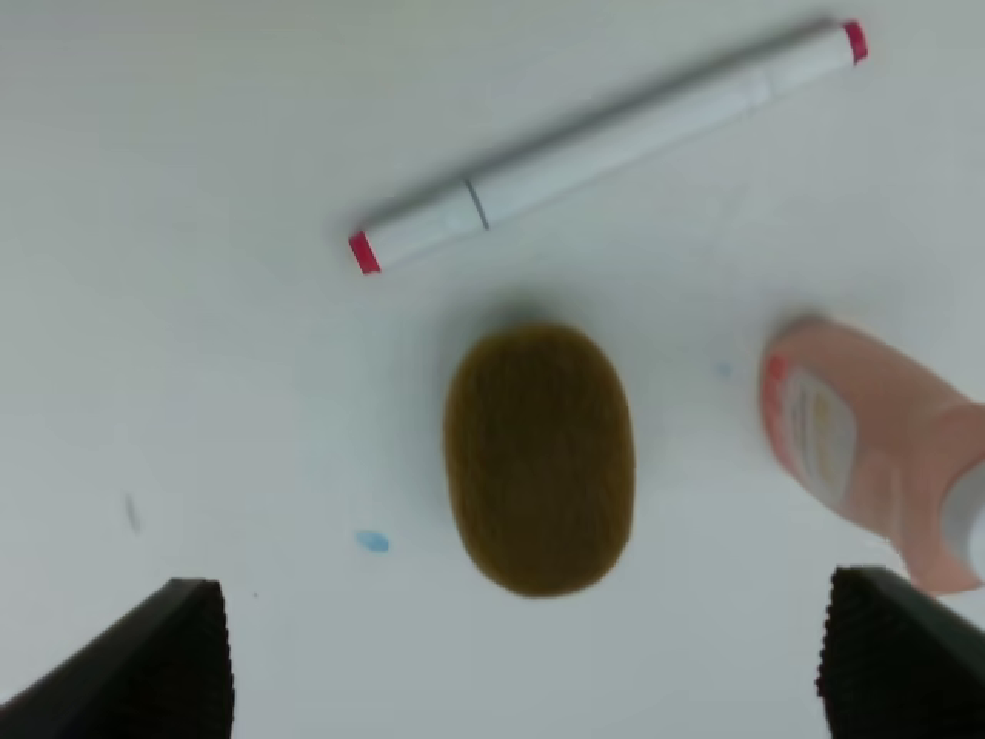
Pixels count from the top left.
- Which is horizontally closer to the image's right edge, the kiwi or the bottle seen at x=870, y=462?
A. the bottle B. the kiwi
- A
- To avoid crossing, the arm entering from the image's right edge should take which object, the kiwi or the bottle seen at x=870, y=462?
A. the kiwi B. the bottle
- B
